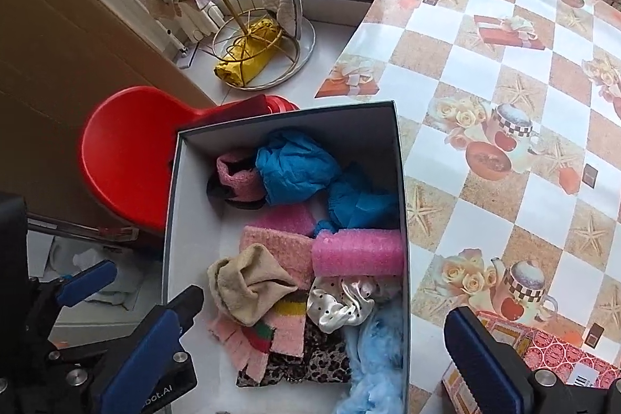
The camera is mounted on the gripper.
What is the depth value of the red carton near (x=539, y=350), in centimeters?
13.3 centimeters, roughly.
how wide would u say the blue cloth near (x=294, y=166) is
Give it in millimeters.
It measures about 63 millimeters.
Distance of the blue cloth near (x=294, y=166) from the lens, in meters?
Roughly 0.280 meters from the viewpoint.
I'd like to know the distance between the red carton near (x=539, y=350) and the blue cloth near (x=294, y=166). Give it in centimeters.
~23.4 centimeters
